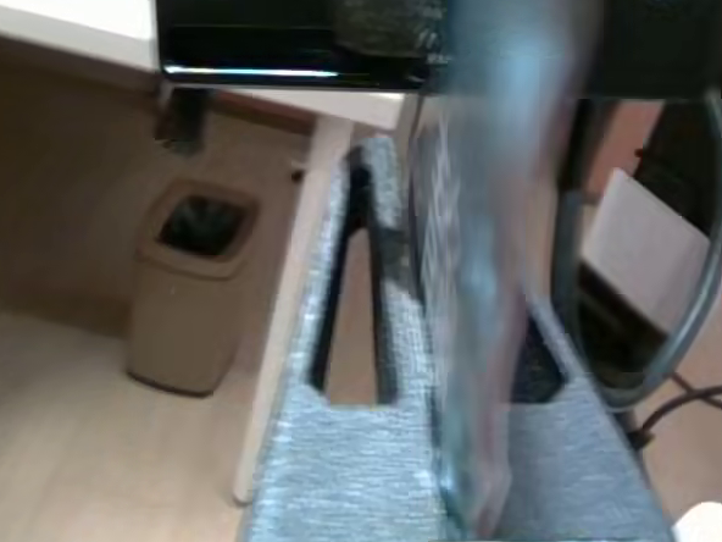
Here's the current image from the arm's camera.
Could a parallel gripper set to 1.1 feet close around the small bin at pixel (187, 313)? -> yes
Please estimate the real-world length of the small bin at pixel (187, 313), taking its longest visible dimension. Give it in feet. -> 1.1 feet
